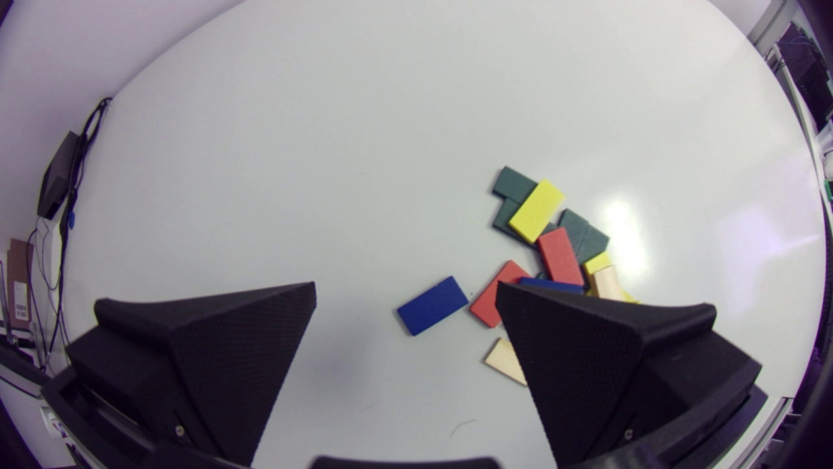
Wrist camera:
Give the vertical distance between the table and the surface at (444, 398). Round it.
0 cm.

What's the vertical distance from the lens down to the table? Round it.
19 cm.

